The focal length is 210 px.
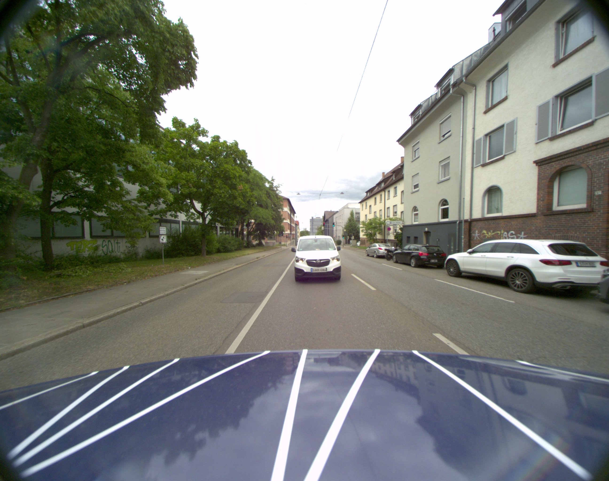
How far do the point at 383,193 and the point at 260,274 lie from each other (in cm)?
3303

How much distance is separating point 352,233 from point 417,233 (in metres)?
49.2

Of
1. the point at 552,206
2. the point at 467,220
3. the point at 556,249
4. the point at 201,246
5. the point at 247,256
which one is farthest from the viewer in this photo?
the point at 247,256

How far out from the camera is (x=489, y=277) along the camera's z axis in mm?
7556

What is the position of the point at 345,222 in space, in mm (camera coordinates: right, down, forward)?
(13890, -7084, 73693)

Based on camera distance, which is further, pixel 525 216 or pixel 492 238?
pixel 492 238

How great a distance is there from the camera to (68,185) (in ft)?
29.2

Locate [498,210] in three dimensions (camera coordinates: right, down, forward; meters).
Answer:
(11.02, -1.85, 12.19)

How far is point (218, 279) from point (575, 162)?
15.3 meters

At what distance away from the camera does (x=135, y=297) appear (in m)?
6.33

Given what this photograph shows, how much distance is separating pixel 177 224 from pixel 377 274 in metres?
19.4

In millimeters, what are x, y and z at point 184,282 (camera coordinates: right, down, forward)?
(-4800, 1562, 8462)

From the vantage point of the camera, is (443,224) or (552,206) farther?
(443,224)

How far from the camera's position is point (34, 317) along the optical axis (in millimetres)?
4627

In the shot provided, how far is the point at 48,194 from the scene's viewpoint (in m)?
8.02

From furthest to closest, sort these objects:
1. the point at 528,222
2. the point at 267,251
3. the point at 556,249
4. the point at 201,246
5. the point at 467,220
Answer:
the point at 267,251
the point at 201,246
the point at 467,220
the point at 528,222
the point at 556,249

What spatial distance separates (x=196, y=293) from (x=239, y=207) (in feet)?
27.9

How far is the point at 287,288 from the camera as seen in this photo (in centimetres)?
772

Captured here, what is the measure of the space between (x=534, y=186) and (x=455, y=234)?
5537 millimetres

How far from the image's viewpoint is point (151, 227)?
9.31 m

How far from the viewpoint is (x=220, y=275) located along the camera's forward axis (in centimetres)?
1028

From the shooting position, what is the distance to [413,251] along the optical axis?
13159 millimetres
